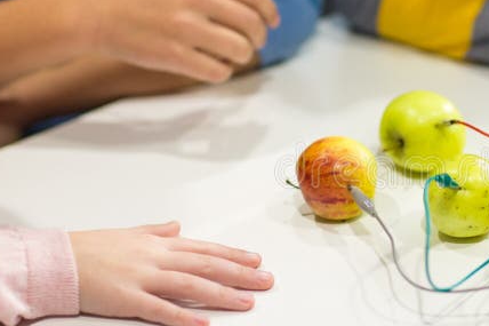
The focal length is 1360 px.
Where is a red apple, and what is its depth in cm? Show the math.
Position in the image: (335, 176)
Edge pixels: (323, 217), (346, 137)
Size in the image = √((346 − 323)² + (217 − 137)²) = 83 px
Actual size ≈ 6.3 cm
Distance from the camera = focal length × actual size / size in the image = 1360 × 6.3 / 83 = 103.2 cm
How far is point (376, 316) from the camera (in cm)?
95.8
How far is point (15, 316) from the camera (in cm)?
94.4
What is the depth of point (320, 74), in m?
1.251
